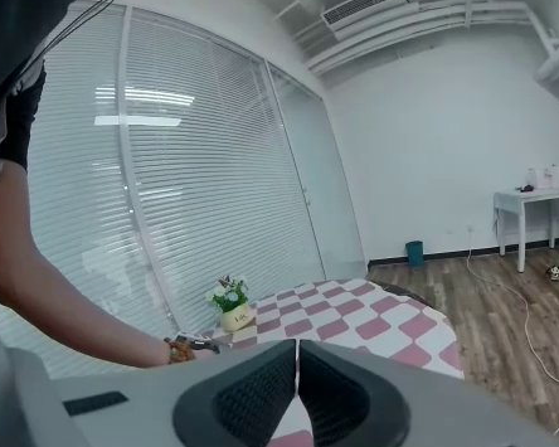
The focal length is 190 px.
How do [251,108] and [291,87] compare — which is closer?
[251,108]

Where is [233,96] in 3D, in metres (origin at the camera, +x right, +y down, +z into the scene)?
(-0.293, -0.784, 1.087)

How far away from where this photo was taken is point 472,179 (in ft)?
5.13

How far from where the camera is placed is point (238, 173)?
1013mm

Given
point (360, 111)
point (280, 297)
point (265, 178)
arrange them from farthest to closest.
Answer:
point (360, 111)
point (265, 178)
point (280, 297)

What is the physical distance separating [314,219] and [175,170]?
40.66 inches

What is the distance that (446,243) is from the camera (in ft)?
6.05

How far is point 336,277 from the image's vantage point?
5.251ft

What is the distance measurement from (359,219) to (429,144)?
1.29 meters

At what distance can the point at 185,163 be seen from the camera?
2.623 feet

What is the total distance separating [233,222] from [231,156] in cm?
35.4

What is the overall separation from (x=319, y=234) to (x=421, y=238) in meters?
1.56

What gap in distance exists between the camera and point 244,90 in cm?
117.5

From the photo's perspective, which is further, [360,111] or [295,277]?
[360,111]

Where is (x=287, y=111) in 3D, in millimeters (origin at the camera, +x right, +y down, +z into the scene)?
(52, -947, 1525)

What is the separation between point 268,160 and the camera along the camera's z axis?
1.22 metres

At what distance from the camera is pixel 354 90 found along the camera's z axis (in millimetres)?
2196

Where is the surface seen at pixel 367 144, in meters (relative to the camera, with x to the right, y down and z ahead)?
(1.080, -1.037, 2.218)

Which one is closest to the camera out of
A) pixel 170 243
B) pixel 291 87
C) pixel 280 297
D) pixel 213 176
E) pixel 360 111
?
pixel 170 243

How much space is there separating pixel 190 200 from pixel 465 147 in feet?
8.90

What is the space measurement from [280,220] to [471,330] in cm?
150.2

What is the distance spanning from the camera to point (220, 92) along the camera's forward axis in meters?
1.02

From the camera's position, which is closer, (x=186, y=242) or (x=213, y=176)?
(x=186, y=242)
